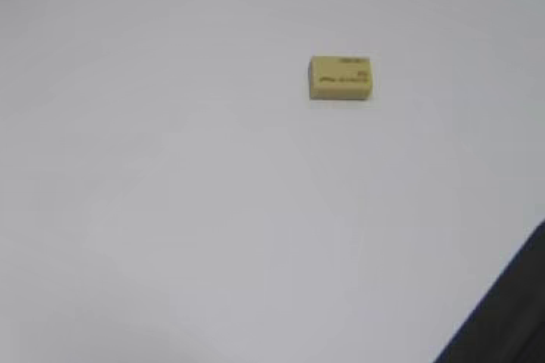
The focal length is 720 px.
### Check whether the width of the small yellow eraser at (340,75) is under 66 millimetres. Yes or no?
Yes.

